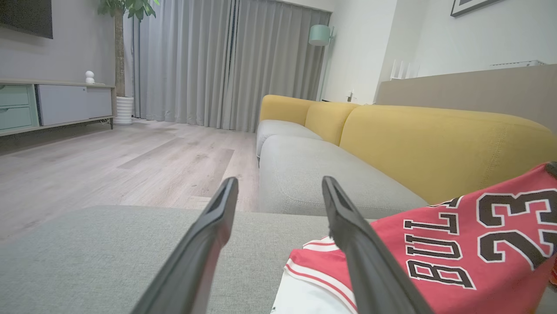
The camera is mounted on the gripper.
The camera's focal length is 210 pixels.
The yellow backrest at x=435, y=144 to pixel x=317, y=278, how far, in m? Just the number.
0.799
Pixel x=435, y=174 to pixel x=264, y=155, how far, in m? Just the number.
0.822
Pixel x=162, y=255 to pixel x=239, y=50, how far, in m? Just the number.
3.593
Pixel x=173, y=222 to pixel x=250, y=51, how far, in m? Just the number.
3.506
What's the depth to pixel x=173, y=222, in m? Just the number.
0.367
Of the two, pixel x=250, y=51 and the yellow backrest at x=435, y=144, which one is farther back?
pixel x=250, y=51
